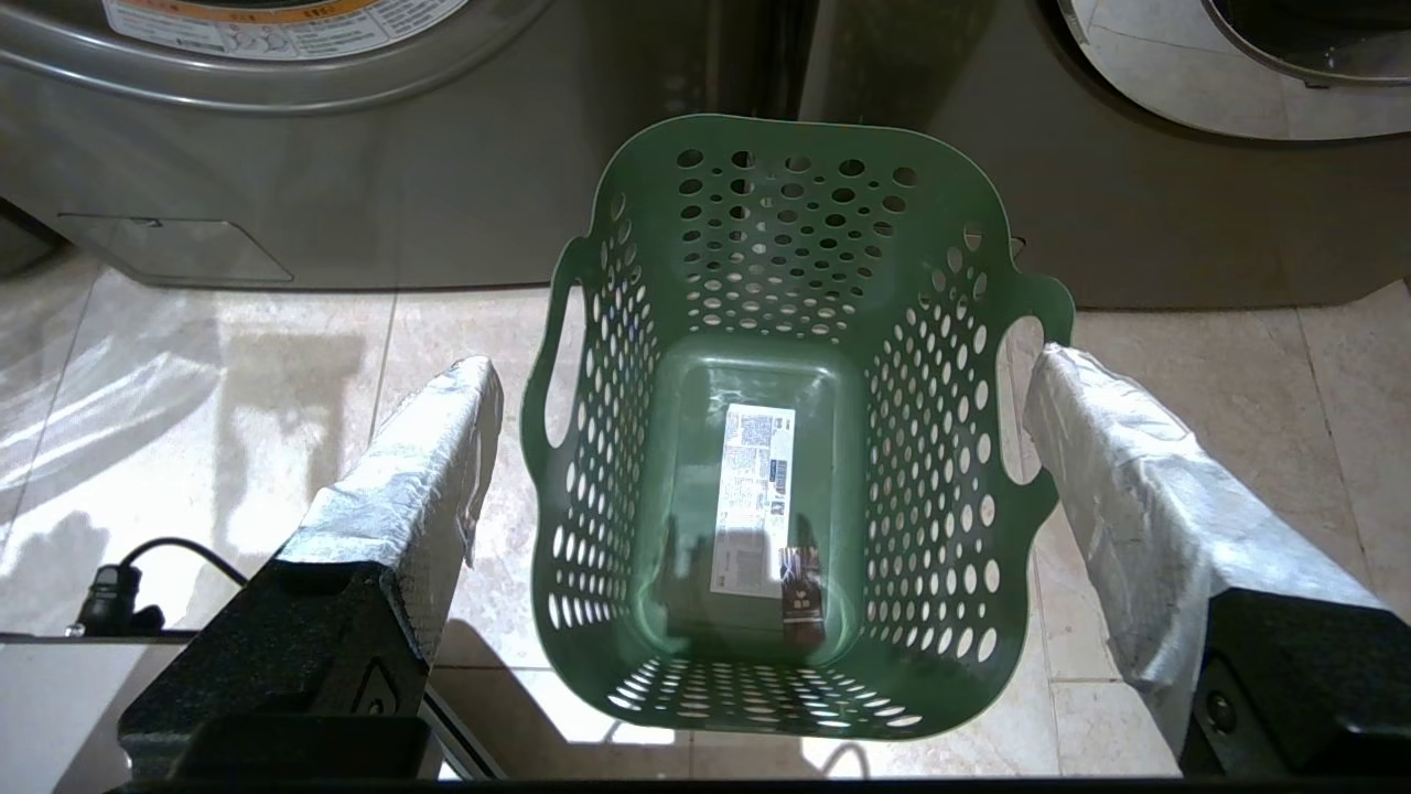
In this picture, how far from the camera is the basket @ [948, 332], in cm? 53.1 centimetres
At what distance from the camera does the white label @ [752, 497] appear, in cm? 72.1 centimetres
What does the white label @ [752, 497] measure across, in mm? 72 millimetres
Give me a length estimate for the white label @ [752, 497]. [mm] 191 millimetres
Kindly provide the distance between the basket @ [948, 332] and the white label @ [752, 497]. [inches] 10.9 inches
